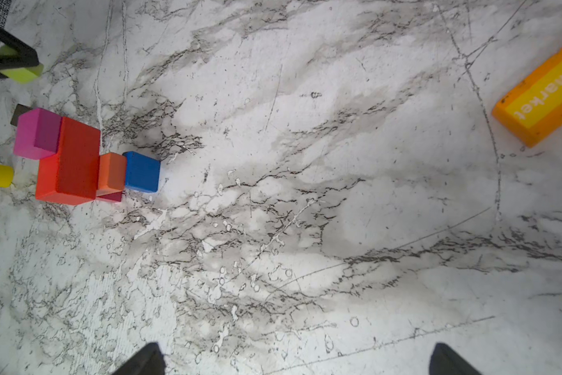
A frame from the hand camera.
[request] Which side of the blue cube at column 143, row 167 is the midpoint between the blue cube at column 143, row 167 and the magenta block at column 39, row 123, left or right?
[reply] left
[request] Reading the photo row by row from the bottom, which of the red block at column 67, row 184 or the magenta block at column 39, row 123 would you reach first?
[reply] the red block
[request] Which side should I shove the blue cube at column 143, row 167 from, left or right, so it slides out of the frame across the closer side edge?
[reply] right
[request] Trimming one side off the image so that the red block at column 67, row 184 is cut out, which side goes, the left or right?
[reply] left
